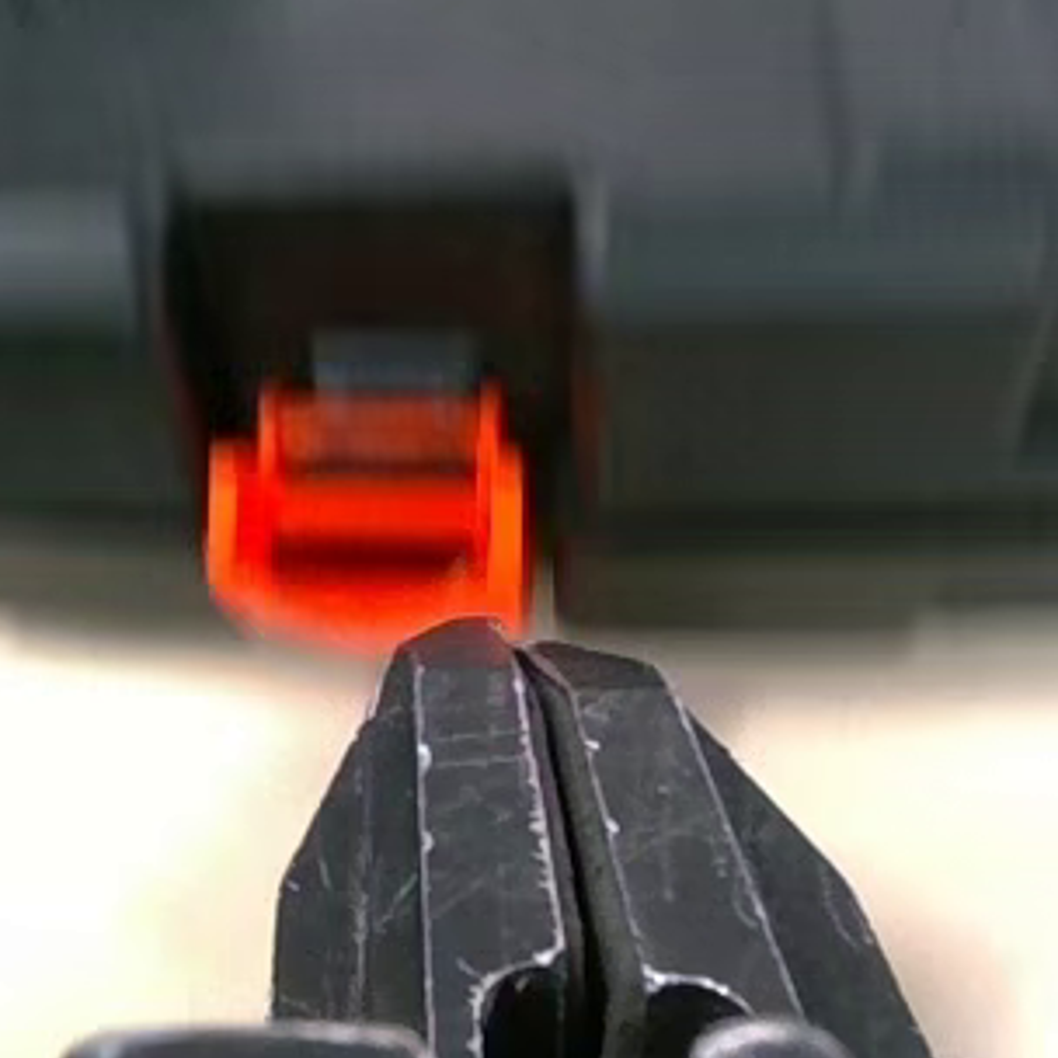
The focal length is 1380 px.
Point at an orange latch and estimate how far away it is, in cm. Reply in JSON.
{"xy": [367, 516], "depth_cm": 12.8}
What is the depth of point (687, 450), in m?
0.126
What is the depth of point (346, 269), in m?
0.123
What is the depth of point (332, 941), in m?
0.064
